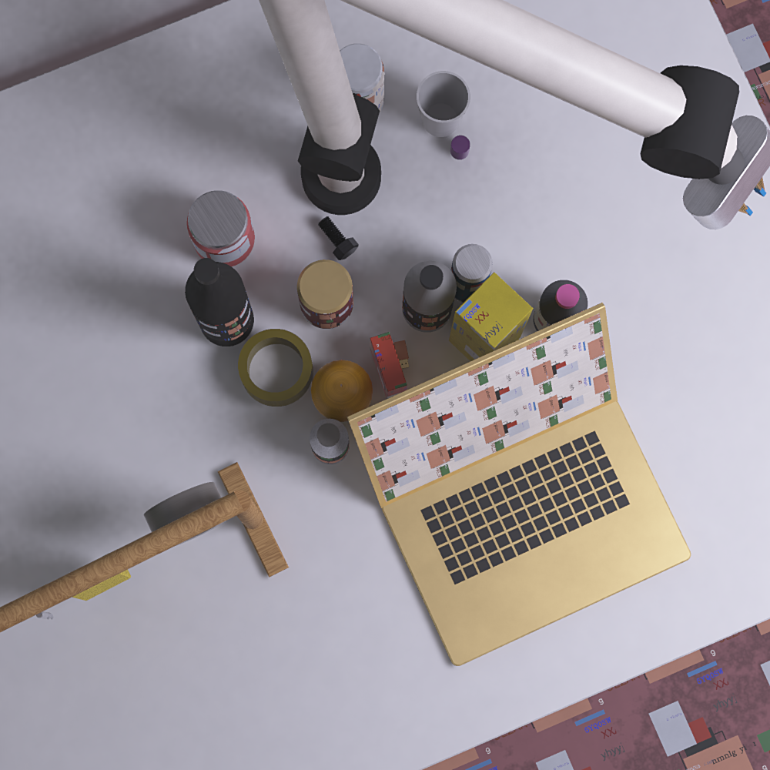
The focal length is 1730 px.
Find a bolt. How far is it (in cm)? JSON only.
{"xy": [338, 239], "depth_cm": 239.5}
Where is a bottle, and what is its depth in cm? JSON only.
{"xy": [428, 296], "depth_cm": 223.9}
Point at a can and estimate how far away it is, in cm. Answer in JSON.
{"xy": [325, 293], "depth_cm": 229.2}
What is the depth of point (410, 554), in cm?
233.4
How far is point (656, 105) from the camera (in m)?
1.772
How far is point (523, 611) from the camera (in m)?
2.322
